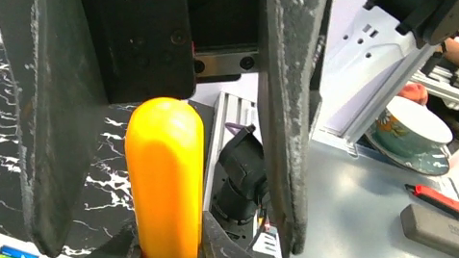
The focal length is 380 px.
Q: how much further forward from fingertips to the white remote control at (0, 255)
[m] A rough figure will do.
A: 0.12
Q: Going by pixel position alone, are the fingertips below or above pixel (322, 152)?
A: below
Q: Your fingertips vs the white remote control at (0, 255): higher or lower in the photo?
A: higher
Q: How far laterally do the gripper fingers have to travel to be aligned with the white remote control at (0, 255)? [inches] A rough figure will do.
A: left by 8
